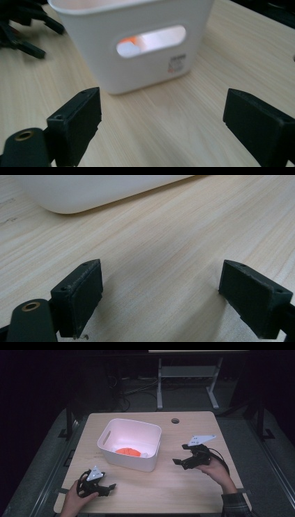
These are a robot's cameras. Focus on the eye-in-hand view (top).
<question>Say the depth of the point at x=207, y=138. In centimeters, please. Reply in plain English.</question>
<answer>From the lens, the point at x=207, y=138 is about 20.6 cm away.</answer>
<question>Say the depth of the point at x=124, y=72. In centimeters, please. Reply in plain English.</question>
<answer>From the lens, the point at x=124, y=72 is about 20.2 cm away.</answer>
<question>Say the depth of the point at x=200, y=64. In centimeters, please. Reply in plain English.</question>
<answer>From the lens, the point at x=200, y=64 is about 28.8 cm away.</answer>
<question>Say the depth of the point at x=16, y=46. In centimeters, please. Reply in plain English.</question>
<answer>From the lens, the point at x=16, y=46 is about 27.3 cm away.</answer>
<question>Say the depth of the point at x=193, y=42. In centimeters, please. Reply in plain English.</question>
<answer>From the lens, the point at x=193, y=42 is about 20.3 cm away.</answer>
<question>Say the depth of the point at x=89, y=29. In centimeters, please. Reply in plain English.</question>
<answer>From the lens, the point at x=89, y=29 is about 14.1 cm away.</answer>
